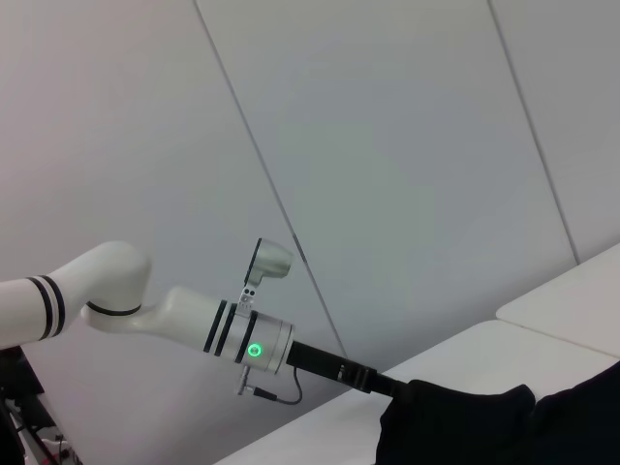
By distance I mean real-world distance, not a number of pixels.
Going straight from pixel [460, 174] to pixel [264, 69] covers 32.2 cm.
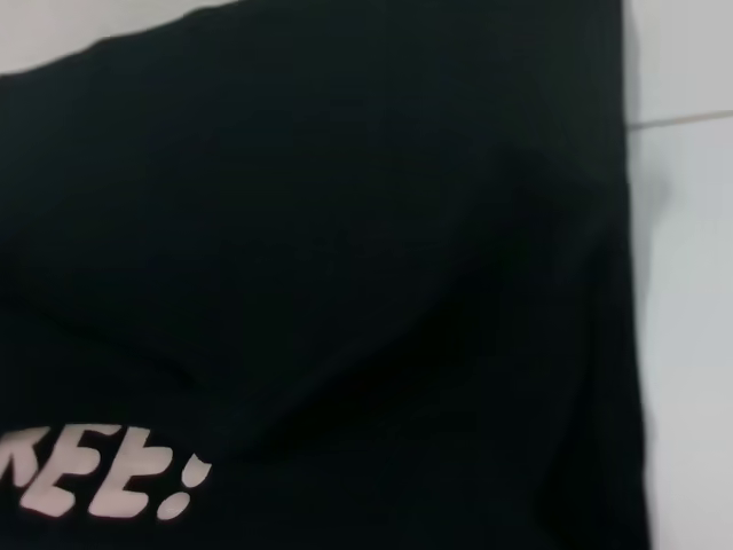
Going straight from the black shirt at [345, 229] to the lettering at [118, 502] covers 16.5 cm.
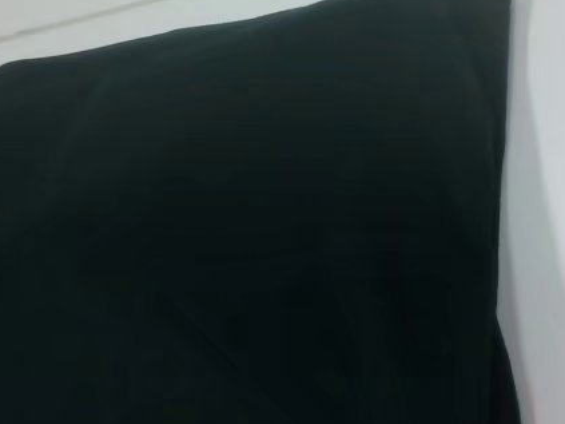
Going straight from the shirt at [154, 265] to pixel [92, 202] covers 4.5 cm.
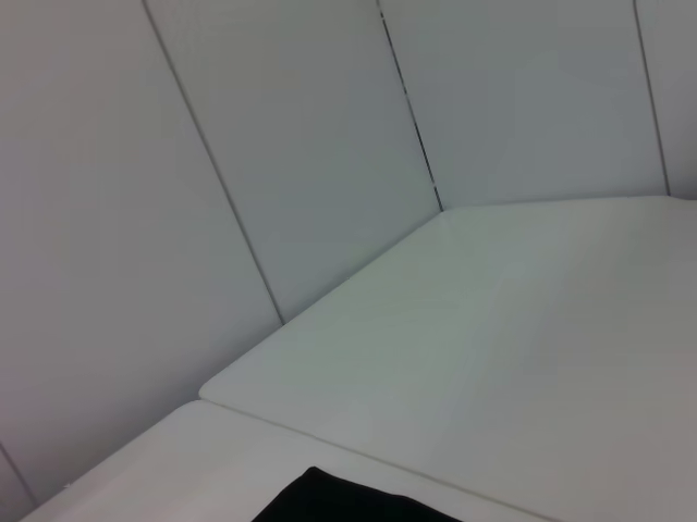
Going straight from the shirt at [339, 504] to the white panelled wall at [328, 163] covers 57.5 cm.
